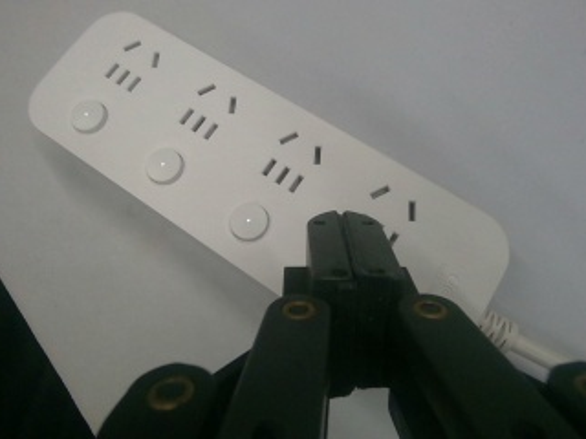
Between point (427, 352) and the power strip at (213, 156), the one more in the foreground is point (427, 352).
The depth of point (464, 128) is 18.7 cm.
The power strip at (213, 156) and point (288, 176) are 3.2 cm apart.
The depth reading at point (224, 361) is 17.0 cm.
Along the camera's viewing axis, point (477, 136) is 18.5 cm out.
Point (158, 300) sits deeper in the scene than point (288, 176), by 2.4 cm.
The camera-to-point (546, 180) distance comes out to 17.8 cm.
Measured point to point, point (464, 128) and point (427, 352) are 15.4 cm apart.
